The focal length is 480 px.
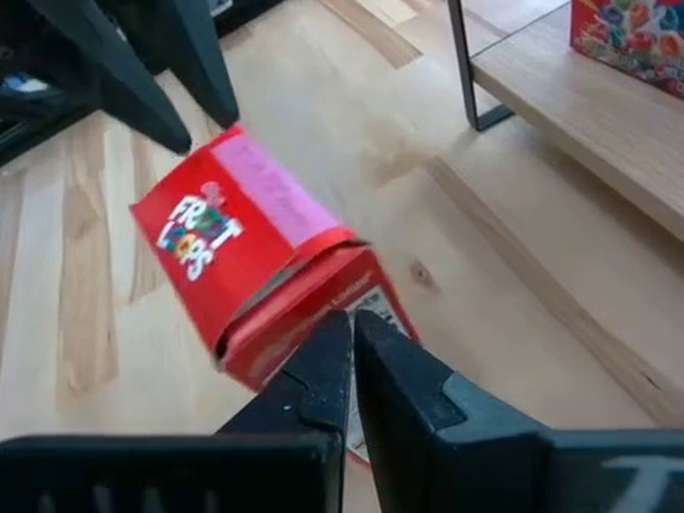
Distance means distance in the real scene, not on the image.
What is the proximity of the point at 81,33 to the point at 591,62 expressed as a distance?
21.0 cm

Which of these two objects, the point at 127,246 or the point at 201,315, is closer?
the point at 201,315

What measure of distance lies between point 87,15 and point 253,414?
0.141 m

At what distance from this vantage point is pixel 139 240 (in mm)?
328

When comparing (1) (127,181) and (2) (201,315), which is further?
(1) (127,181)

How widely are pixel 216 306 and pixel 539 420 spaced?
137 millimetres

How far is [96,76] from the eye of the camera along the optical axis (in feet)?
0.493

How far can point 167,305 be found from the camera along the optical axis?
28.2 cm

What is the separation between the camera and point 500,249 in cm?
23.4

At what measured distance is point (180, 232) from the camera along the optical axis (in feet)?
0.410

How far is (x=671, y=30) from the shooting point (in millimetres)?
181

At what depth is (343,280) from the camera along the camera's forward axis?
0.352ft

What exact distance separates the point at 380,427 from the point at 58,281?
12.75 inches

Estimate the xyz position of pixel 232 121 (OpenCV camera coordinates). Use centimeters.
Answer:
(-3.8, -4.6, 16.3)

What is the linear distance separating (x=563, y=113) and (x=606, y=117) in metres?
0.017

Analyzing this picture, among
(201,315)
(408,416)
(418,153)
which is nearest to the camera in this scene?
(408,416)

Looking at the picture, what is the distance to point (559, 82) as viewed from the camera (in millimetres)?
223

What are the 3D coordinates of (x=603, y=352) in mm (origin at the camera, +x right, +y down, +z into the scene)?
(101, 37, 192)

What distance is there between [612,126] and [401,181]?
11.1cm

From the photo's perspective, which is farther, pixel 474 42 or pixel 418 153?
pixel 474 42

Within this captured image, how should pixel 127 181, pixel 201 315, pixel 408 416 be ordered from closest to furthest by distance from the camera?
1. pixel 408 416
2. pixel 201 315
3. pixel 127 181

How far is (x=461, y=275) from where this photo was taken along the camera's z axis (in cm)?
23.1

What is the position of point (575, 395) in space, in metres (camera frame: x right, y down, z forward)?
(0.088, 0.052, 0.185)
